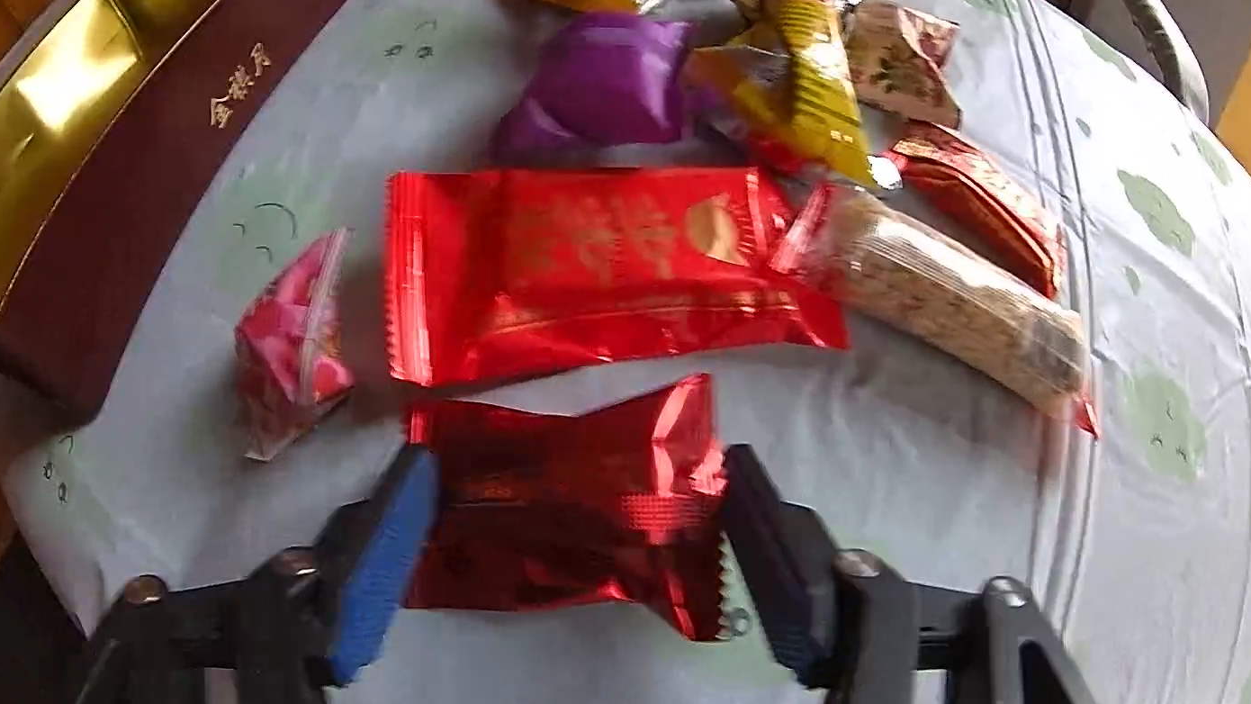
Is the small red foil packet at pixel (513, 275) narrow enough to go between the gripper's fingers at their full opening of 0.02 m?
no

I need the image direction: is the purple packet at pixel (603, 88) up or down from the small red foil packet at pixel (513, 275) in this shot?
up

